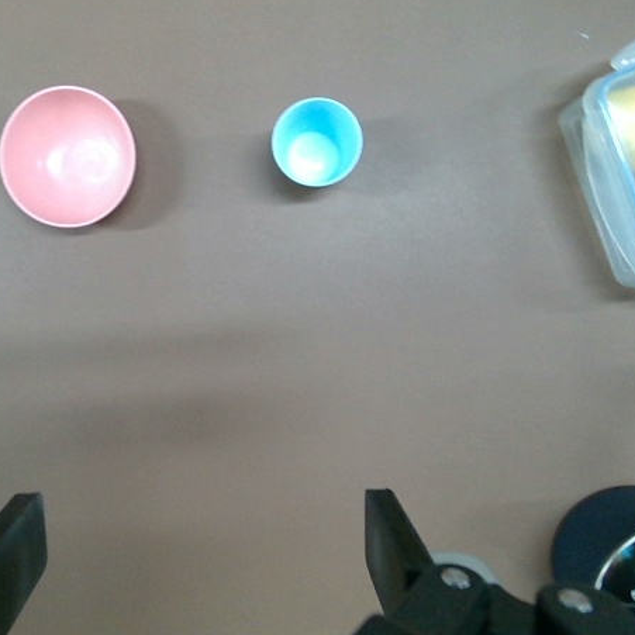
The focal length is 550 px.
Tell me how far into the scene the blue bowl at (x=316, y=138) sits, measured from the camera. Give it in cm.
54.3
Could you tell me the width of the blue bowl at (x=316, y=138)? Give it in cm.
8.4
